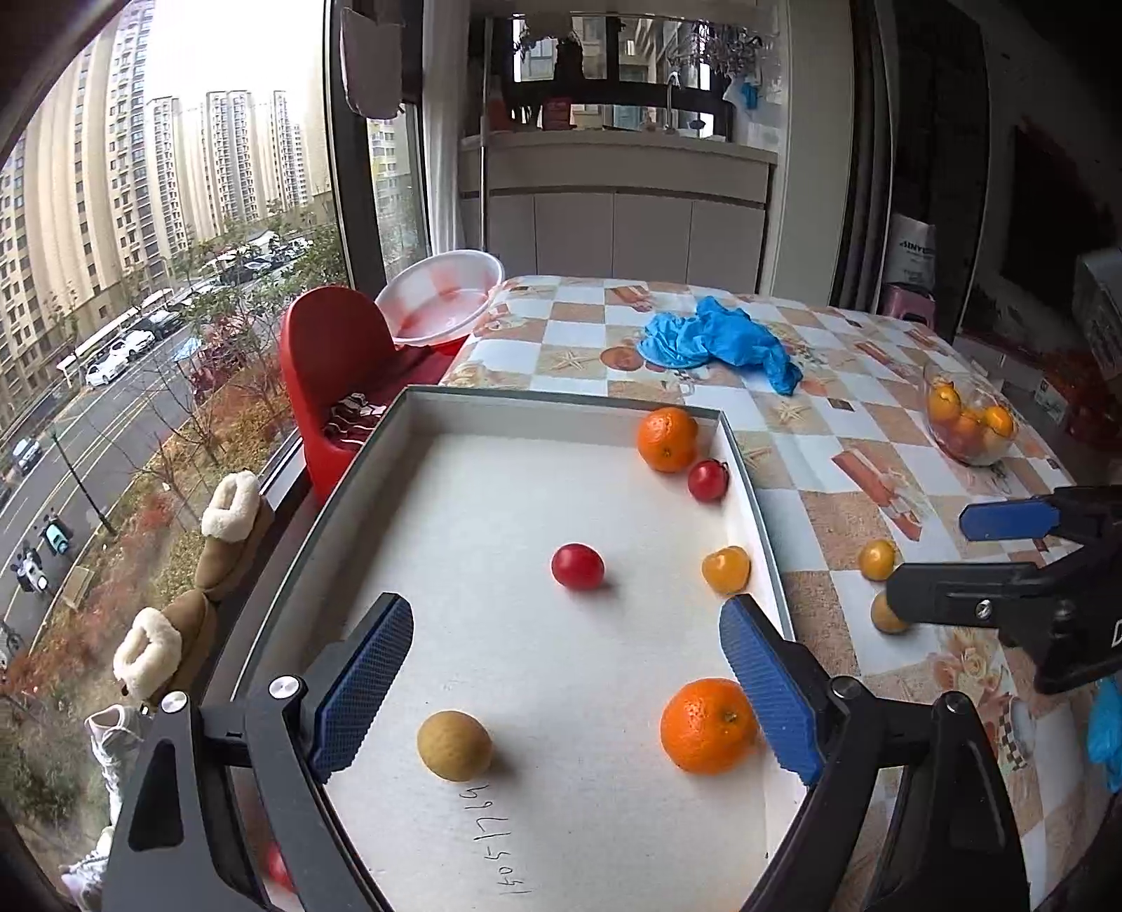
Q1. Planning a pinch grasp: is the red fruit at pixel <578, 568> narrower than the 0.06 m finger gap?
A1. yes

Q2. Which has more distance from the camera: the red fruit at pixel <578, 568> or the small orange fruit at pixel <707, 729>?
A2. That would be the red fruit.

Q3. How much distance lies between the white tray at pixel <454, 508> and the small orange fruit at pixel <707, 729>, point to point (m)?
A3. Approximately 0.172 m.

